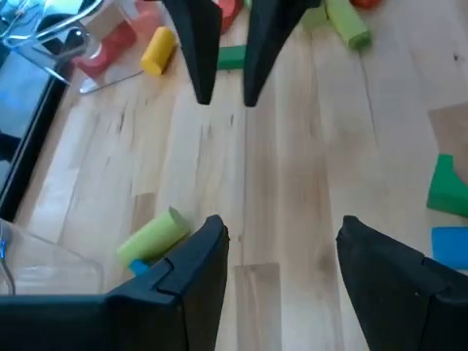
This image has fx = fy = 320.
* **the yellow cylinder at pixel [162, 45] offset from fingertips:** left 0.13 meters, up 0.08 meters and forward 0.36 meters
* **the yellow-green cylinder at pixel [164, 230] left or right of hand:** left
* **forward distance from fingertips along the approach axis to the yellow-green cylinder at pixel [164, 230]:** 0.15 meters
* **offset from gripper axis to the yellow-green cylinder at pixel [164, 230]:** left 0.09 meters and down 0.08 meters
